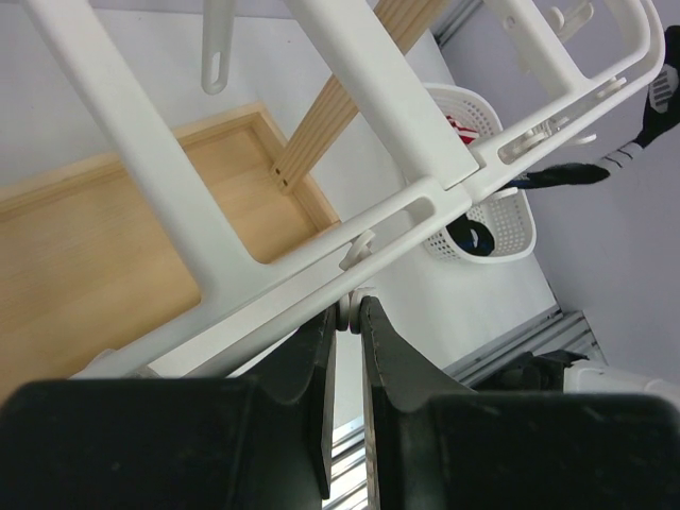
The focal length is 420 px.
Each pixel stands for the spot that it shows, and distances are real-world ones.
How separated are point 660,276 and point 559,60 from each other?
0.780 metres

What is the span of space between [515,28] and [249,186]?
495 millimetres

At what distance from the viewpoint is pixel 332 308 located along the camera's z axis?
131mm

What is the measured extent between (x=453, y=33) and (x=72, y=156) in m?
0.874

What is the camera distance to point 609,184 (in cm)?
80.6

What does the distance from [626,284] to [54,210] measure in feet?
3.225

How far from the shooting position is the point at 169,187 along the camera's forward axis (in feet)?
0.343

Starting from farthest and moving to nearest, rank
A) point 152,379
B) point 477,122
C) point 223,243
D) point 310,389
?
point 477,122 → point 223,243 → point 310,389 → point 152,379

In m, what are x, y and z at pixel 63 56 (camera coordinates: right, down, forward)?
(-0.071, -0.050, 0.103)

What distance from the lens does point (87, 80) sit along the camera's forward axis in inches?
4.05

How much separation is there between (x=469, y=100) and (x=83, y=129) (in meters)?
0.683

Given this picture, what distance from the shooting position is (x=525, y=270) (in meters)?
0.876

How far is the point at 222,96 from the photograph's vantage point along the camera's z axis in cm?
66.3

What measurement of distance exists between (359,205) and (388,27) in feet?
1.201

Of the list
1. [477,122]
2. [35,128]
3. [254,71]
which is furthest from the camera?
[477,122]

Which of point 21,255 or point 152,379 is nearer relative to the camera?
point 152,379

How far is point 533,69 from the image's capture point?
0.193m

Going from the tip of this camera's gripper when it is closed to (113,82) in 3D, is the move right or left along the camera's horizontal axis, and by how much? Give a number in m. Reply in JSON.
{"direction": "left", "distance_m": 0.060}

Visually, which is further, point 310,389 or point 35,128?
point 35,128

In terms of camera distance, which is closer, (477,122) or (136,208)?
(136,208)

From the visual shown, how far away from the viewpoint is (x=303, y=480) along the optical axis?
66 mm

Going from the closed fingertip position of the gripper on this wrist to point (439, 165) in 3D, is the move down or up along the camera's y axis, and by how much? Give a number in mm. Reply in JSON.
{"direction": "up", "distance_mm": 51}

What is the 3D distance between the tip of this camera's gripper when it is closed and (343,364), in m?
0.489

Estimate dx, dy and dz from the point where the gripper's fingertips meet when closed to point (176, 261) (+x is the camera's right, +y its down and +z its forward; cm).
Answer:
(-22.6, -1.1, 40.2)

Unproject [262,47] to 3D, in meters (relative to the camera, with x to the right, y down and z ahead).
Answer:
(-0.146, -0.370, 0.731)

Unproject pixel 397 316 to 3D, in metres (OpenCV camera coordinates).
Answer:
(0.087, 0.100, 0.689)

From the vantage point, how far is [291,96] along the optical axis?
72.7 centimetres
